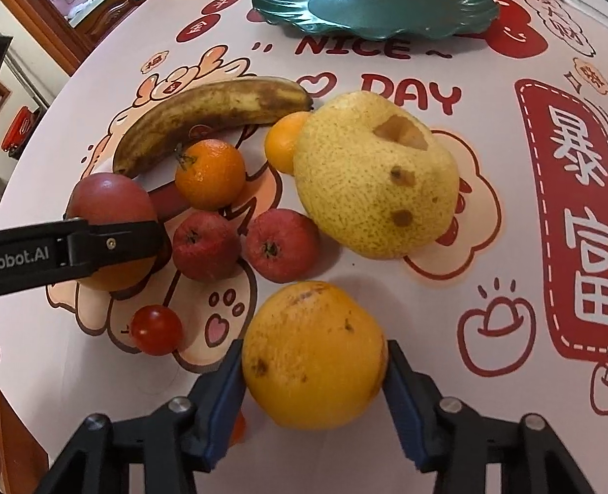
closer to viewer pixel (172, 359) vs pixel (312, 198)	Pixel (312, 198)
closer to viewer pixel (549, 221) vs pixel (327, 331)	Pixel (327, 331)
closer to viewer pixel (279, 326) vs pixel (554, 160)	Pixel (279, 326)
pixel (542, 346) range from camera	4.3 in
